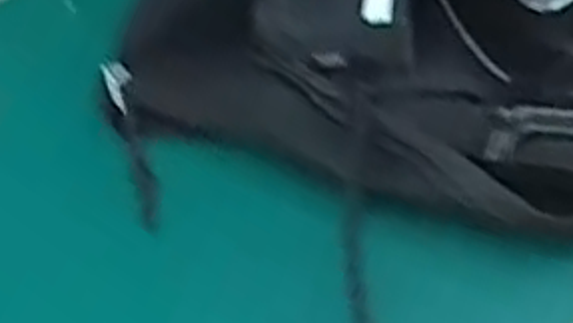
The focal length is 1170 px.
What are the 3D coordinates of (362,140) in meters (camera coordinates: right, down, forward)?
(0.033, -0.009, 0.509)

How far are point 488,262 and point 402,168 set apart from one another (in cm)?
5.5

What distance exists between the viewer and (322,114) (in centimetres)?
52.4

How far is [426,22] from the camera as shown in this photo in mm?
547

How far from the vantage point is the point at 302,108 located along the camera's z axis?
525 millimetres

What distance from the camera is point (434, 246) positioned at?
500mm

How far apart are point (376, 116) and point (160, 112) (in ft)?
0.339

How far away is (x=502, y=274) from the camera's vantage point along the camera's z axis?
0.500 metres

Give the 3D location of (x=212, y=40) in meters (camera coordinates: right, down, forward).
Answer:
(-0.034, -0.055, 0.538)

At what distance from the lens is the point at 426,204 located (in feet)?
1.618

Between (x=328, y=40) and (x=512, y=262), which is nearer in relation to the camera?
(x=512, y=262)

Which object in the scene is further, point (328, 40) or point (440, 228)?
point (328, 40)

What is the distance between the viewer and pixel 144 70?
0.549 metres

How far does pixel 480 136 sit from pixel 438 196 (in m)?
0.033

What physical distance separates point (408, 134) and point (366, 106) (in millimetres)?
28

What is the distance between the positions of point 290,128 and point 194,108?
0.047 metres

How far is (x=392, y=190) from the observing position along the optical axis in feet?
1.639

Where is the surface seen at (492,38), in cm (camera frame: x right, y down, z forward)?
(9.5, -5.7, 53.4)

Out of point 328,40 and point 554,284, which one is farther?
point 328,40

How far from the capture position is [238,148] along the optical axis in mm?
528

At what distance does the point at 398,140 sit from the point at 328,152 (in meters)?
0.032
